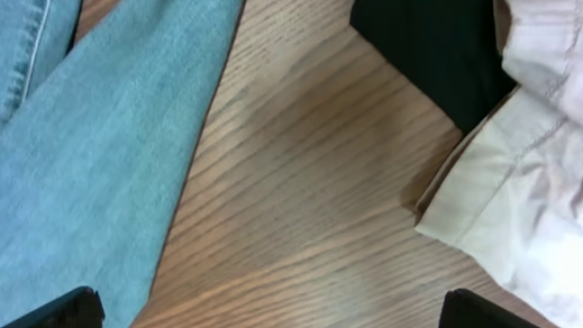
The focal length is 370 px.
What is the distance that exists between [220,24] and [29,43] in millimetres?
131

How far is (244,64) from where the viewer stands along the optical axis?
0.782 ft

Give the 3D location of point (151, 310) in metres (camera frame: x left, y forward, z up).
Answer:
(0.119, 0.298, -0.124)

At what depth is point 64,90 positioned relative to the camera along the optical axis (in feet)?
0.79

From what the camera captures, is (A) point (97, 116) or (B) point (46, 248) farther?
(B) point (46, 248)

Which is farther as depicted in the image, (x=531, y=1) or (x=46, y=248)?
(x=46, y=248)

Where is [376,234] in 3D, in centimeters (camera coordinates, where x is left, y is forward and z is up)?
(-6.1, 26.6, -5.1)

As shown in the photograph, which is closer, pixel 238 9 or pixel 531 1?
pixel 531 1

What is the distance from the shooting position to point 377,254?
27.1 cm

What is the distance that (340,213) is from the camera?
0.26 meters

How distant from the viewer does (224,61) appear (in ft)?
0.78

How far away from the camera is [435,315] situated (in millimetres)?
282

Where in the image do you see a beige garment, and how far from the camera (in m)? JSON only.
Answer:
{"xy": [555, 131], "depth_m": 0.199}

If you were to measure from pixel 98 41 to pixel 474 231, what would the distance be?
272 mm

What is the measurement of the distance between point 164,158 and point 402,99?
16.7 centimetres

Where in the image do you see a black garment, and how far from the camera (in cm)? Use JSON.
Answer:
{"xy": [420, 29], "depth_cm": 21.7}

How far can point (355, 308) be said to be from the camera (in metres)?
0.28

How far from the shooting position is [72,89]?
240mm

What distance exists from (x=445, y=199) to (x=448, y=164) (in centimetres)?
2.3
